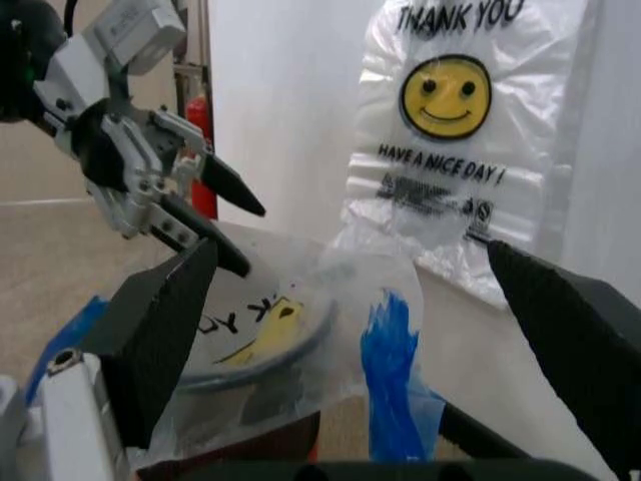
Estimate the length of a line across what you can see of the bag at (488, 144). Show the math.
Actual span ≈ 30.9 cm
Opposite edges: (357, 125), (575, 157)
Span in pixels = √((575 − 357)² + (157 − 125)²) = 220 px
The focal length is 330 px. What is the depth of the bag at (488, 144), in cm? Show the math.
Depth = focal length × actual span ÷ span in pixels = 330 × 30.9 ÷ 220 = 46.4 cm
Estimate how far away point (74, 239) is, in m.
1.295
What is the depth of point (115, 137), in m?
0.202
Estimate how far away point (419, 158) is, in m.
0.497
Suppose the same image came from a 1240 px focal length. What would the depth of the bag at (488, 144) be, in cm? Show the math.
Depth = focal length × actual span ÷ span in pixels = 1240 × 30.9 ÷ 220 = 174.2 cm
